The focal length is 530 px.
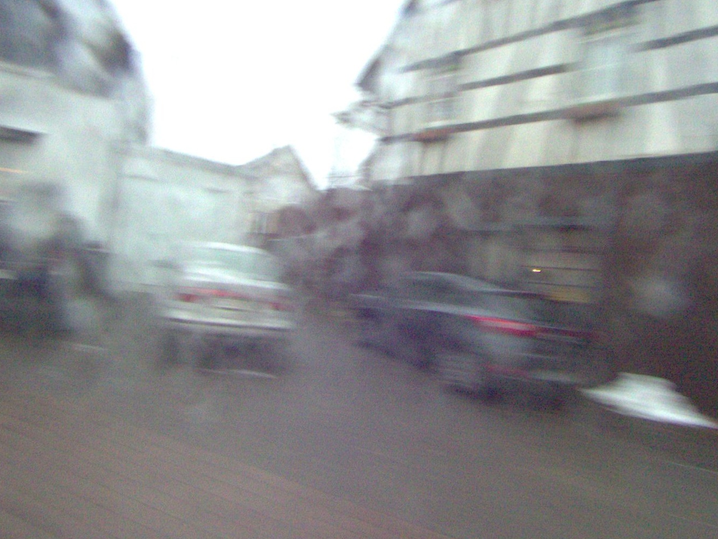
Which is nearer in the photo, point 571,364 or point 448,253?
point 571,364

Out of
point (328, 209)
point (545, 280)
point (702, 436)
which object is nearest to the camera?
point (702, 436)

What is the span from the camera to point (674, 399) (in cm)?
731

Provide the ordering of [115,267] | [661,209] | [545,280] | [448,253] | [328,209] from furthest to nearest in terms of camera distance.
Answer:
[328,209], [115,267], [448,253], [545,280], [661,209]

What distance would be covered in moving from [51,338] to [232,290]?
2.65m

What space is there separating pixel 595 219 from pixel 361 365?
4235 millimetres

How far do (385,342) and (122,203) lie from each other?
6793 mm

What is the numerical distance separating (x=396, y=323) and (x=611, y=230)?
3503 millimetres

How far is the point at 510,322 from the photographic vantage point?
253 inches

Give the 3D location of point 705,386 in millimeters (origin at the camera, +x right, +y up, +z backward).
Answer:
(4463, -1461, -7158)

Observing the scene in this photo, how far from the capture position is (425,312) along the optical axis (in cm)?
763

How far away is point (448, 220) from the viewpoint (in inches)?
411

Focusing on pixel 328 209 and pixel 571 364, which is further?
pixel 328 209

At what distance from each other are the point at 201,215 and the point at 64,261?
5429 millimetres

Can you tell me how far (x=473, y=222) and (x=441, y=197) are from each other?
0.92 metres

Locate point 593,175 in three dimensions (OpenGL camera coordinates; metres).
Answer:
(3.63, 1.39, -8.54)

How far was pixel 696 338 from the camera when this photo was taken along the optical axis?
287 inches

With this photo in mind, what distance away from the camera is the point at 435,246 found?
10629mm

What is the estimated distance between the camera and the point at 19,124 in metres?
10.6

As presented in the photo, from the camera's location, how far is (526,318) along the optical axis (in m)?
6.47

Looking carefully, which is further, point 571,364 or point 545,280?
point 545,280

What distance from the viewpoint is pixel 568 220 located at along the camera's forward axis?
879 cm

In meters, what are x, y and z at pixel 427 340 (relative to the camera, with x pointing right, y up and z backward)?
(0.94, -0.95, -7.40)
